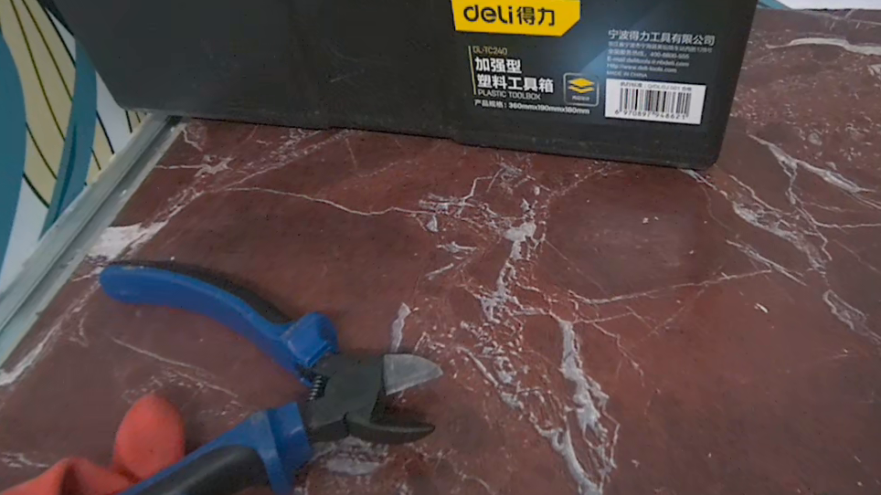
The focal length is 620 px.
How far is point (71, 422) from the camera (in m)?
0.217
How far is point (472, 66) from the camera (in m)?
0.276
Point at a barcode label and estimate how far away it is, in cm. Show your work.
Position in the image: (671, 102)
Edge pixels: (606, 98), (702, 105)
Apparent size = sqrt((702 - 606)**2 + (105 - 98)**2) = 96 px
Physical size ~ 4.1 cm
Distance = focal length * physical size / apparent size = 620 * 4.1 / 96 = 26.5 cm
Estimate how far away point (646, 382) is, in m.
0.218
